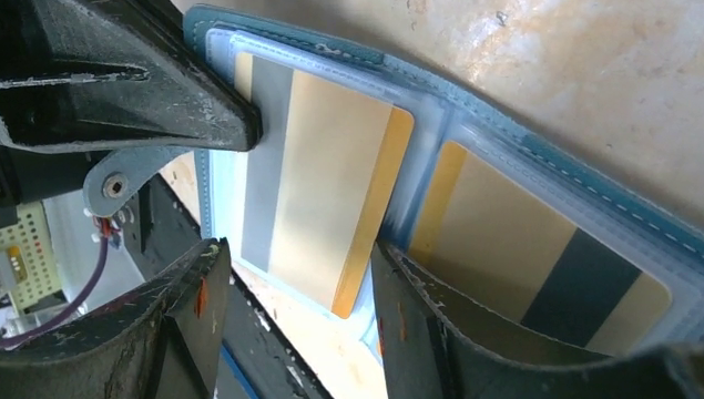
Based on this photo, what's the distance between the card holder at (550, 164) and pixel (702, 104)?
~1.1 inches
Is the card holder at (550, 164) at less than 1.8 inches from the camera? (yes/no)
no
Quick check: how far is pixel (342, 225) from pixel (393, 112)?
~1.7 inches
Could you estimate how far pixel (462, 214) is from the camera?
~4.9 inches
